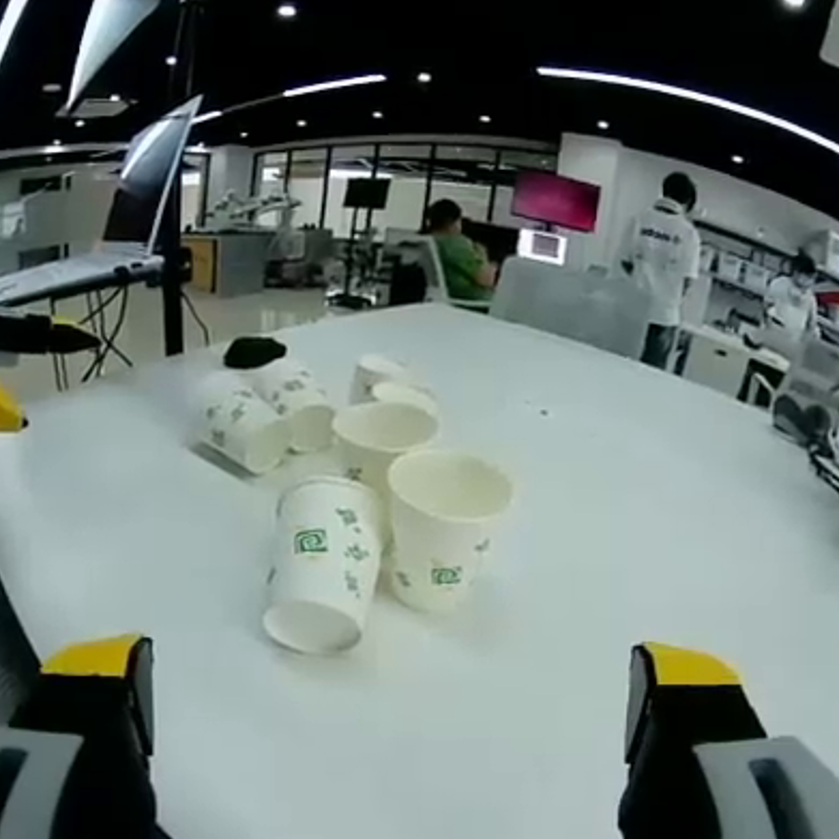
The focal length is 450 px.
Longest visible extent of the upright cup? Roughly 10.1 centimetres
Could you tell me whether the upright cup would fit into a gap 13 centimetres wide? Yes
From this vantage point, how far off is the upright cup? Roughly 22.8 centimetres
